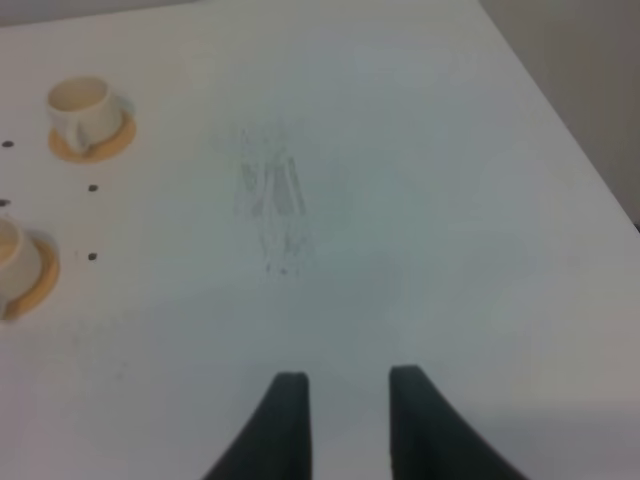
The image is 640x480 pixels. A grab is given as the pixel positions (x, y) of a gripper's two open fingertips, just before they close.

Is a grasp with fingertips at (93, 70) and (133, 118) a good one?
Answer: No

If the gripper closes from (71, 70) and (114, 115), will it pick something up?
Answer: No

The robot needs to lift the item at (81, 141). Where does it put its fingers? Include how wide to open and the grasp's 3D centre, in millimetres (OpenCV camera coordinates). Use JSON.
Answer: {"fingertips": [[41, 135], [133, 107]], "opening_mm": 72, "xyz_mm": [-178, -95, 472]}

